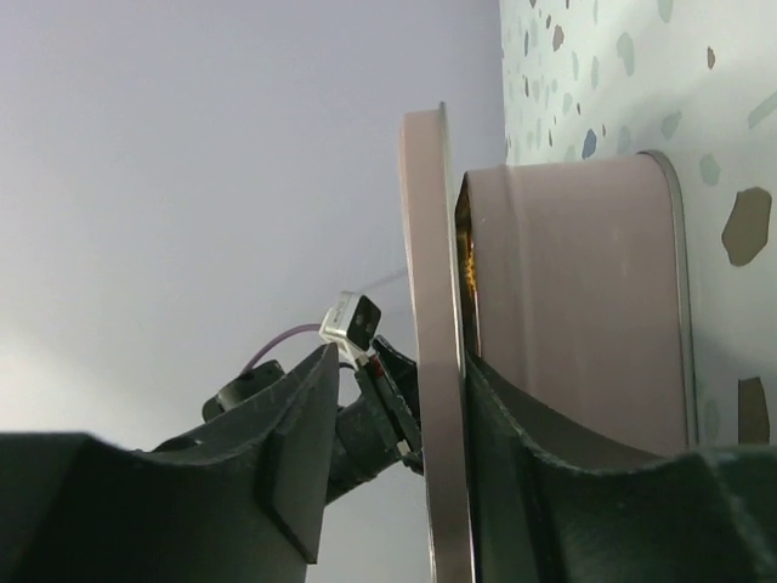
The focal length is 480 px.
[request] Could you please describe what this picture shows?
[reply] A dark gripper holds the pinkish lid of a matching tin just off its opening, with a speckled surface on one side and another robot arm in the background against a plain pale backdrop.
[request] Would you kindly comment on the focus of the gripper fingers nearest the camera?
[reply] The nearest parts of the gripper fingers look dark and somewhat blurry.
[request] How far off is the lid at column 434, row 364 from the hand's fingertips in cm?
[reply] 3.5 cm
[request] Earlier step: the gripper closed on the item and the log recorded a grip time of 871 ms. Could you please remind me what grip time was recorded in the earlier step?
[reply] The recorded grip time was 871 ms.
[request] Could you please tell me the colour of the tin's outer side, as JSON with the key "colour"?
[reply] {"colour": "dusty pink"}
